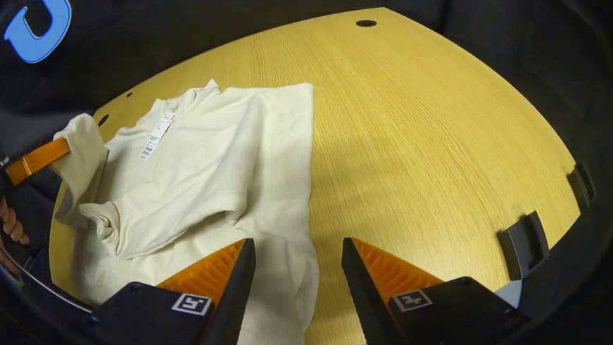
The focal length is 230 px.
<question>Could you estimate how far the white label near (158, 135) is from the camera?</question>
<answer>35 centimetres</answer>
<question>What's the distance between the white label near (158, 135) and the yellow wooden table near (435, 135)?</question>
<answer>46 centimetres</answer>
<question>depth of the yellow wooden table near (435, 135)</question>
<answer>25 centimetres</answer>
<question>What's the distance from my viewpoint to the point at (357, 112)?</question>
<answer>29 centimetres</answer>
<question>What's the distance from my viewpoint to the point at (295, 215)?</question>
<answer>22 centimetres</answer>
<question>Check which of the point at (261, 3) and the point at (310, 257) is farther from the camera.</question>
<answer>the point at (261, 3)</answer>
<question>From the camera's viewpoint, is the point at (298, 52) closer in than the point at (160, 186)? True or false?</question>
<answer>false</answer>
